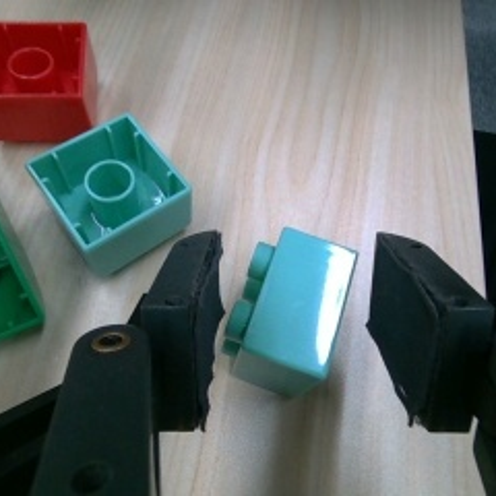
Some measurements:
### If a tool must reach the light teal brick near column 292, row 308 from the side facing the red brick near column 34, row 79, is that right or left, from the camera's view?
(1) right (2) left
(2) left

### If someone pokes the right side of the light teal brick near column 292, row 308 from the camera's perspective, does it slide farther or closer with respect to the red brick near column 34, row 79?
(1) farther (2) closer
(2) closer

